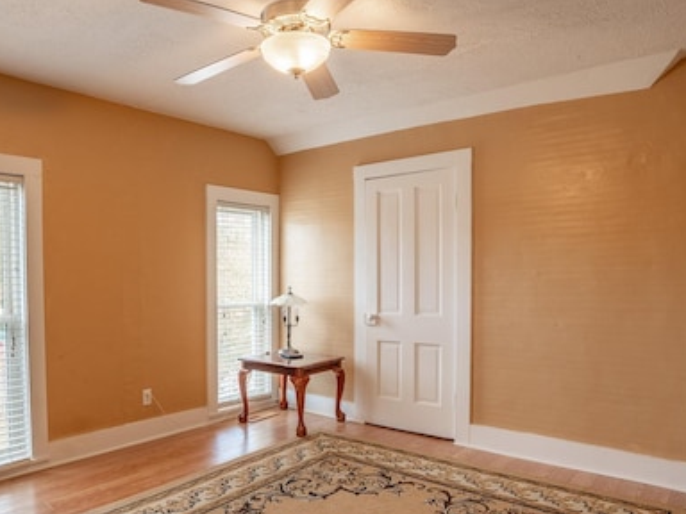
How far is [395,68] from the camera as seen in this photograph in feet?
11.5

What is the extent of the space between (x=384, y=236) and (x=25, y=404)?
3.00 metres

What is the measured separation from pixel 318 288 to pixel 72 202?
2294 millimetres

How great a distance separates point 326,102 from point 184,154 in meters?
1.24

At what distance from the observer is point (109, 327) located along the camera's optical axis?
12.1 ft

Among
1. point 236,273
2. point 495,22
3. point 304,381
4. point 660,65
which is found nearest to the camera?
point 495,22

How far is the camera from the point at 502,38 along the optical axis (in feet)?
10.2

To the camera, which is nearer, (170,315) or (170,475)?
(170,475)

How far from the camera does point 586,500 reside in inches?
119

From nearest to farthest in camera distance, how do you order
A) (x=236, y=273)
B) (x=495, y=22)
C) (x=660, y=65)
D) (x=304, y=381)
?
(x=495, y=22) < (x=660, y=65) < (x=304, y=381) < (x=236, y=273)

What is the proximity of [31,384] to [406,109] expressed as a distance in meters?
3.44

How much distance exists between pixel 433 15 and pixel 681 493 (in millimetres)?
3047

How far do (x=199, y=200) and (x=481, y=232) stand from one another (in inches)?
90.0

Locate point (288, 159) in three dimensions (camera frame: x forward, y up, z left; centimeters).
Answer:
(519, 94, 55)

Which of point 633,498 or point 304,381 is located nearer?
point 633,498

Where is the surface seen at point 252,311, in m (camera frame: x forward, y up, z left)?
(4.97, -0.53, 0.88)

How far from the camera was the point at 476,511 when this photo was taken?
9.27 ft

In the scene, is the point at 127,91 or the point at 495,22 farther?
the point at 127,91

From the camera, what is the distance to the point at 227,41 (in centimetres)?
291

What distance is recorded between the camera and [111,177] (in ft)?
12.4

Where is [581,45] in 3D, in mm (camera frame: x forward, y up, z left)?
(3267, 1183, -1320)

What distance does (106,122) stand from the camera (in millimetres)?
3768

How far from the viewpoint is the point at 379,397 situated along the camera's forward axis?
179 inches
